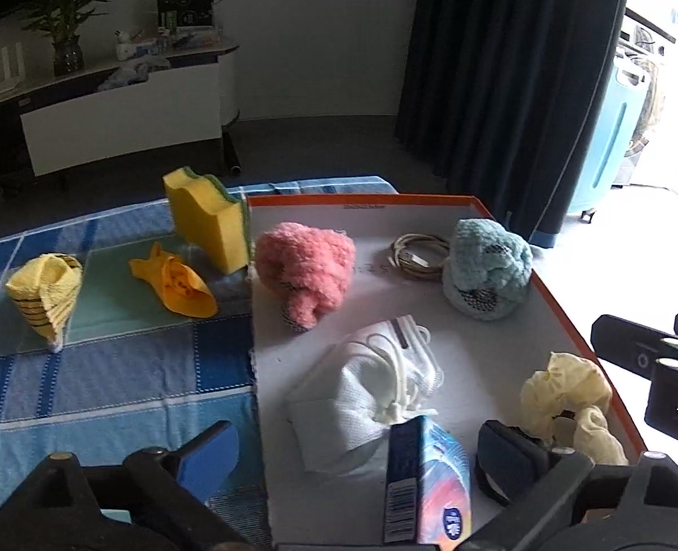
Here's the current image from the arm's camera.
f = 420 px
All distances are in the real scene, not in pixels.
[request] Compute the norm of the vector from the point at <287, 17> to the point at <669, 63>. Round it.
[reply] about 1.65 m
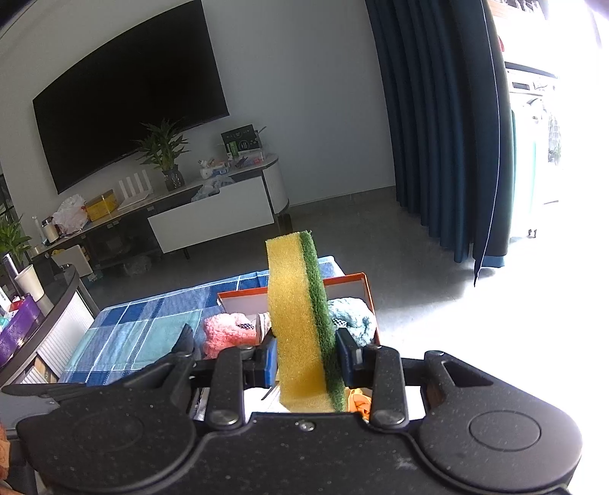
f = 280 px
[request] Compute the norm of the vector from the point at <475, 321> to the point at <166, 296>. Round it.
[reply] about 0.89 m
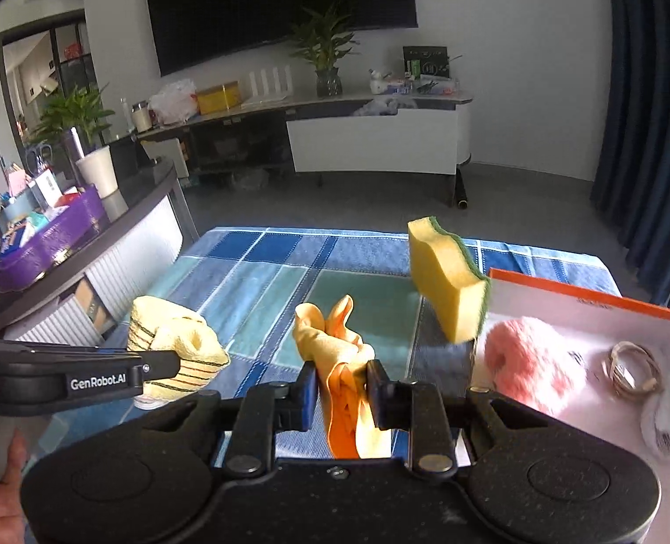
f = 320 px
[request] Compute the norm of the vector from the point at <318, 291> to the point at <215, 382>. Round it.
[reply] about 0.14 m
